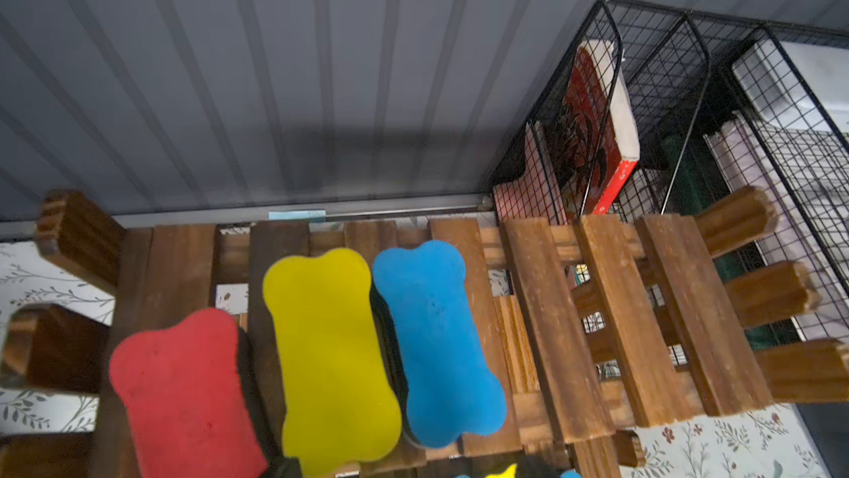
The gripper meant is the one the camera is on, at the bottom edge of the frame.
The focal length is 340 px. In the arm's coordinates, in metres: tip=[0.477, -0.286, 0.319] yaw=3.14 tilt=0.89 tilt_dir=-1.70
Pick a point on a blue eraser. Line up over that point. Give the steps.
Blue eraser: pixel (455, 392)
Going straight down, the gripper lands at: (389, 466)
Gap right in the image ≈ 0.019 m
Gap up in the image ≈ 0.021 m
Image right, in the arm's axes = (cos(yaw), sin(yaw)) = (cos(3.14), sin(3.14)) = (-1.000, 0.002)
Image up, in the arm's axes = (-sin(yaw), cos(yaw)) = (-0.002, -1.000)
Move = gap right × image right + gap up × image up = 0.019 × (-1.000, 0.002) + 0.021 × (-0.002, -1.000) = (-0.019, -0.021) m
New position = tip + move = (0.477, -0.286) + (-0.019, -0.021) = (0.458, -0.307) m
Length of the move = √((-0.019)² + (-0.021)²) = 0.028 m
Already lined up (within 0.02 m)? 0.028 ≥ 0.02, so no
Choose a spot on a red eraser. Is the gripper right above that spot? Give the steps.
Red eraser: pixel (173, 369)
Going straight down, the gripper lands at: (389, 466)
Gap right in the image ≈ -0.072 m
Gap up in the image ≈ 0.027 m
Image right, in the arm's axes = (cos(yaw), sin(yaw)) = (cos(3.14), sin(3.14)) = (-1.000, 0.002)
Image up, in the arm's axes = (-sin(yaw), cos(yaw)) = (-0.002, -1.000)
Move = gap right × image right + gap up × image up = -0.072 × (-1.000, 0.002) + 0.027 × (-0.002, -1.000) = (0.072, -0.027) m
New position = tip + move = (0.477, -0.286) + (0.072, -0.027) = (0.549, -0.313) m
Length of the move = √(0.072² + (-0.027)²) = 0.077 m
Lined up (within 0.02 m)? 0.077 ≥ 0.02, so no
